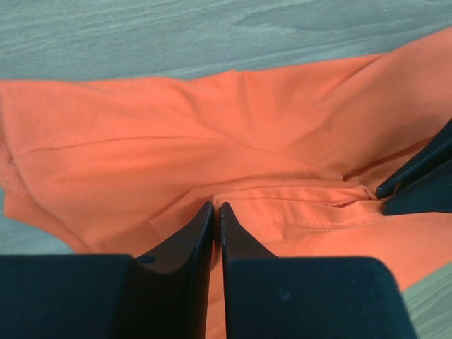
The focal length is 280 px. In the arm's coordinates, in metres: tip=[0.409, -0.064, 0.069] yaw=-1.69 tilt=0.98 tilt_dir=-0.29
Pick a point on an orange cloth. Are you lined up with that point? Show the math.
Orange cloth: pixel (110, 162)
Going straight down, the gripper lands at: (205, 205)
Error right in the image: about -0.060 m
Error up in the image: about 0.027 m
Image right, in the arm's axes = (cos(yaw), sin(yaw)) = (cos(-1.69), sin(-1.69)) = (-0.119, -0.993)
Image up, in the arm's axes = (-sin(yaw), cos(yaw)) = (0.993, -0.119)
Move = error right * image right + error up * image up = -0.060 * (-0.119, -0.993) + 0.027 * (0.993, -0.119) = (0.034, 0.056) m
Target = tip + move = (0.409, -0.064) + (0.034, 0.056) = (0.443, -0.008) m
Distance to move = sqrt(0.034^2 + 0.056^2) = 0.066 m
Lined up (within 0.02 m)? 0.066 >= 0.02, so no
